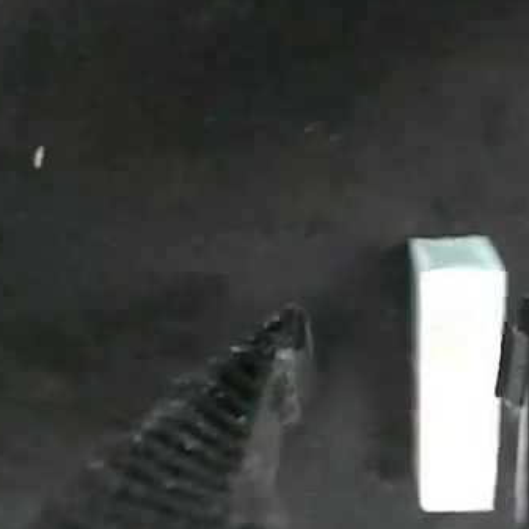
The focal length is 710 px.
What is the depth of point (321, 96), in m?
0.139
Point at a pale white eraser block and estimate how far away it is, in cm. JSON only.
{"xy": [457, 372], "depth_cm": 14.5}
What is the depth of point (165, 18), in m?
0.132
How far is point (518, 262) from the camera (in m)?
0.155
